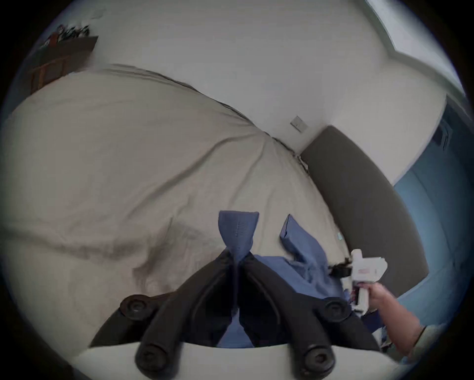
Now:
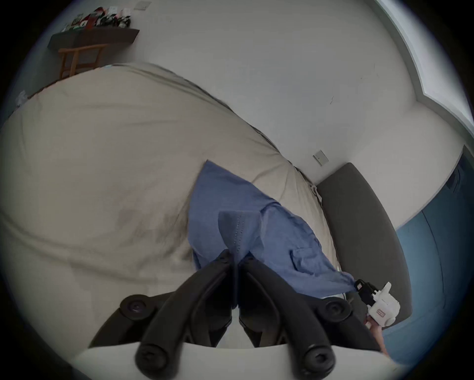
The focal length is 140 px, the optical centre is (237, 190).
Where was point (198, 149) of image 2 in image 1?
[153, 121]
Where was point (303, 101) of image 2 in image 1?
[269, 68]
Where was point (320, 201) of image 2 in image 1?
[306, 169]
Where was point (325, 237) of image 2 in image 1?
[319, 203]
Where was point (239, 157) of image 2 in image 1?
[203, 125]
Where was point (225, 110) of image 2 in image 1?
[189, 90]
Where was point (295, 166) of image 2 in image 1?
[273, 136]
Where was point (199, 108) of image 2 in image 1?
[158, 90]
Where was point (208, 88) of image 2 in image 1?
[169, 74]
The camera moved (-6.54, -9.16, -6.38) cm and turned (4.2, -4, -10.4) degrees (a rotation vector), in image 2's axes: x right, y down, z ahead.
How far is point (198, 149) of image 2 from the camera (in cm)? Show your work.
Match in image 1: (153, 121)
Lens distortion: too large to triangulate
Depth by eye ≈ 44.7 cm
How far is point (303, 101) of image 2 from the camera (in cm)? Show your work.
Match in image 1: (269, 68)
Lens distortion: too large to triangulate
Depth by eye ≈ 86.2 cm
